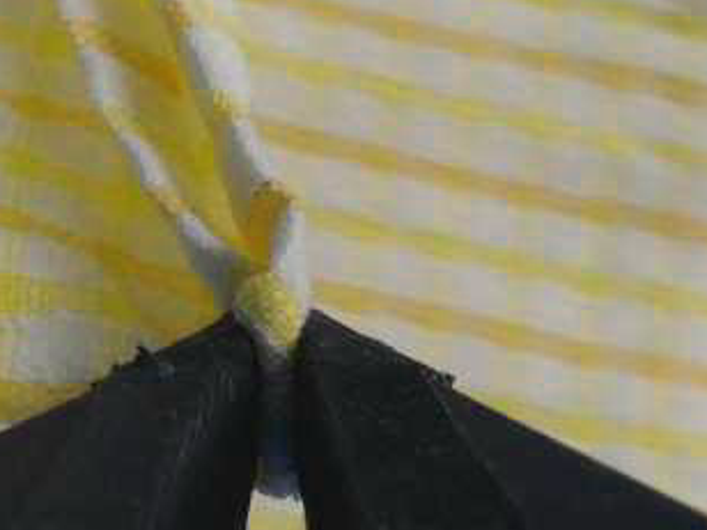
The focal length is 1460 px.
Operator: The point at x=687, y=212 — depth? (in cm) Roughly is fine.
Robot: About 26 cm.
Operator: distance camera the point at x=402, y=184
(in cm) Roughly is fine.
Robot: About 24 cm.
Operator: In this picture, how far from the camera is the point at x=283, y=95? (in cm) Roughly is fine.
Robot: The camera is 24 cm from the point at x=283, y=95.
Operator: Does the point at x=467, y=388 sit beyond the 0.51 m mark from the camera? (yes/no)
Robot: no
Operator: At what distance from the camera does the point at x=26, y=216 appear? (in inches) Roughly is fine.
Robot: The depth is 7 in.
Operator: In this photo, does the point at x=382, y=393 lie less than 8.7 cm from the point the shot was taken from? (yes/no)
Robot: no
